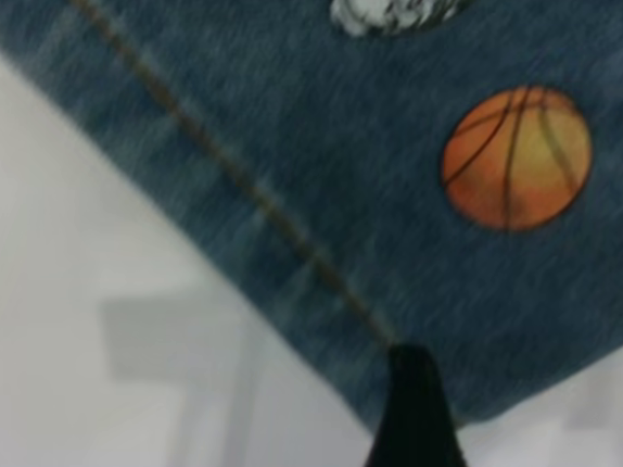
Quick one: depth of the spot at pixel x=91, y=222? 5.4 in
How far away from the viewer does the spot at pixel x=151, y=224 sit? 5.5 in
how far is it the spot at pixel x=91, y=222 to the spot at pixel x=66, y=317 0.9 in
